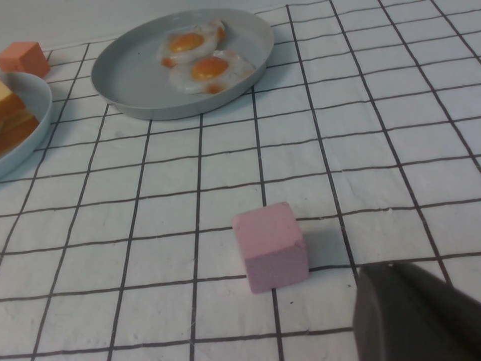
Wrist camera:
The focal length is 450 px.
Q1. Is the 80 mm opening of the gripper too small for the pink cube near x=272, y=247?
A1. No

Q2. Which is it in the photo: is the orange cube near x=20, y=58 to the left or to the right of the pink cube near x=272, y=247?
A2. Left

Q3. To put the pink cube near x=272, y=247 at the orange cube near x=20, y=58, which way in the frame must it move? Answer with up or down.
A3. Up

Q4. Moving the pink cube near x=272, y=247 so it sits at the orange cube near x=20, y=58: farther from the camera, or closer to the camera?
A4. Farther

